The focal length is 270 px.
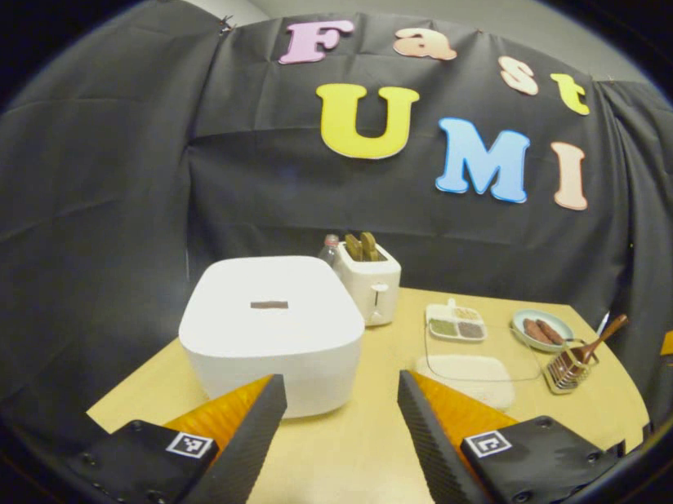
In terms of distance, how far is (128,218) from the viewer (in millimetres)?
668

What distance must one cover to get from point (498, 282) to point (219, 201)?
1.165m

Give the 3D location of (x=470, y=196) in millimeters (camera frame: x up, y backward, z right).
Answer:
(227, -815, 468)

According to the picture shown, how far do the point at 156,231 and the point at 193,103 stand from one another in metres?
0.638

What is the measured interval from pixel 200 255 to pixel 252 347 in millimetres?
906

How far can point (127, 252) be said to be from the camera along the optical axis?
0.677 meters

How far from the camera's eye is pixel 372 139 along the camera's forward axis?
805mm

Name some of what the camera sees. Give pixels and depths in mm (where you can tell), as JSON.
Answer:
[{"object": "white rice cooker", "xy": [271, 336], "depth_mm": 296}, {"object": "wire chopstick holder", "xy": [570, 369]}, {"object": "brown wooden spoon", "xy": [617, 326]}, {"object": "white toaster", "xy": [371, 283], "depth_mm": 588}]

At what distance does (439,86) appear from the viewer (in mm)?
704

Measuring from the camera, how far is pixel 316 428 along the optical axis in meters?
0.316

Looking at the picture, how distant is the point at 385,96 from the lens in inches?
29.37

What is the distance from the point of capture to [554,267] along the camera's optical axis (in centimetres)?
81.0

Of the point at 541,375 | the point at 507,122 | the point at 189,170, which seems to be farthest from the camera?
the point at 189,170

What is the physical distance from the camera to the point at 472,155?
2.508ft

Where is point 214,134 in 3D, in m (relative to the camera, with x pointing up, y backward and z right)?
(0.540, -0.858, -0.484)

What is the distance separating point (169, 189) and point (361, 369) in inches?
37.71

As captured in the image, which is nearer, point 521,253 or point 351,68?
point 351,68

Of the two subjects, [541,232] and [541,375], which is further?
[541,232]
